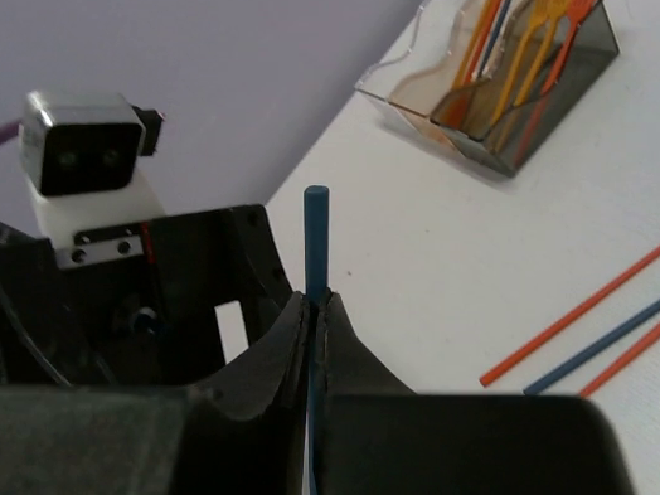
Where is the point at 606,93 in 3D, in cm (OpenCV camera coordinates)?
(24.6, -13.7, 43.2)

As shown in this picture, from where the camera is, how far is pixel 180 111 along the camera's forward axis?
68.2 cm

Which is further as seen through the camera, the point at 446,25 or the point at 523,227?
the point at 446,25

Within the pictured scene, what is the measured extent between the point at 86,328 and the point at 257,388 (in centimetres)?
17.0

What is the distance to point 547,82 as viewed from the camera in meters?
0.432

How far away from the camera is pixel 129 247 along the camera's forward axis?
23.6 cm

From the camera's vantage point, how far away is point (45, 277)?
0.620ft

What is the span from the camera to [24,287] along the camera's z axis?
0.599 ft

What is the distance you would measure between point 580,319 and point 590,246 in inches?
2.38

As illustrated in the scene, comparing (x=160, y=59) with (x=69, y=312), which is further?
(x=160, y=59)

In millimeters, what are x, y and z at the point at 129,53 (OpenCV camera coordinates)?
(-255, -246, 627)

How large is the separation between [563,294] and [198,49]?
546 mm

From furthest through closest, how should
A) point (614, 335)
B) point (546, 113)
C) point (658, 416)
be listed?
1. point (546, 113)
2. point (614, 335)
3. point (658, 416)

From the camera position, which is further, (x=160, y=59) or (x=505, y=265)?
(x=160, y=59)

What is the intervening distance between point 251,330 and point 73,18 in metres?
0.531

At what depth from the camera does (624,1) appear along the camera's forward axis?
1.543 feet

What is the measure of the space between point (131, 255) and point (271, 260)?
66mm

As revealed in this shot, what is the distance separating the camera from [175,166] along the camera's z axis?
71.0cm

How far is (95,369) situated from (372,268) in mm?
372

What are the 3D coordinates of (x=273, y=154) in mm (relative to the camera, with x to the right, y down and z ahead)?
(-86, -144, 764)

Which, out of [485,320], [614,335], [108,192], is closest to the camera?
[108,192]

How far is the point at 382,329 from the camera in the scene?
0.477 m

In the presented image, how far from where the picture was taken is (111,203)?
239 millimetres
